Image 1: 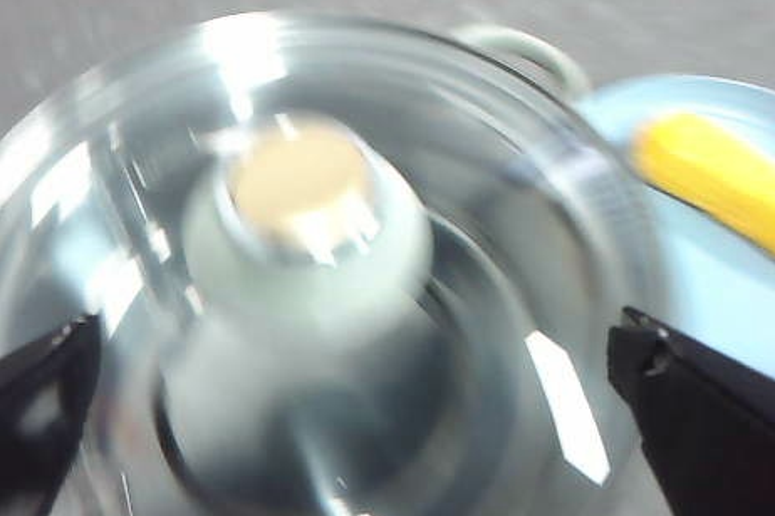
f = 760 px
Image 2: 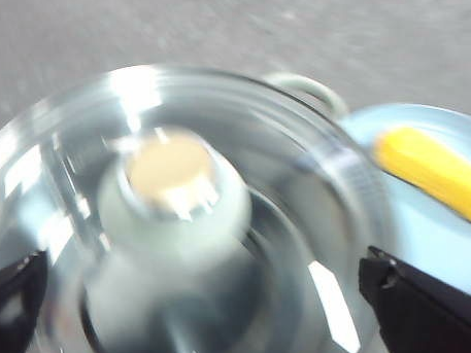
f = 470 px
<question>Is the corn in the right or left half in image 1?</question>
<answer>Right.</answer>
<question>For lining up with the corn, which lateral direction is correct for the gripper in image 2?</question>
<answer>Right.</answer>
